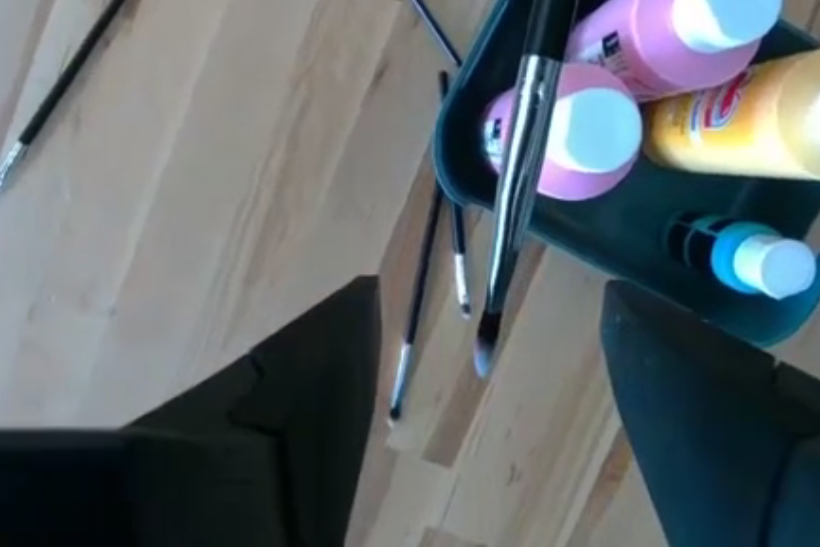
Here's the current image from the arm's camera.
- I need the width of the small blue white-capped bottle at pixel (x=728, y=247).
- Approximately 3.2 centimeters.
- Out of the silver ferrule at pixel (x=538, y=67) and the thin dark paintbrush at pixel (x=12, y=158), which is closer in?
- The silver ferrule.
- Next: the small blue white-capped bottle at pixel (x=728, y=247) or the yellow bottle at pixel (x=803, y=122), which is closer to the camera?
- The yellow bottle.
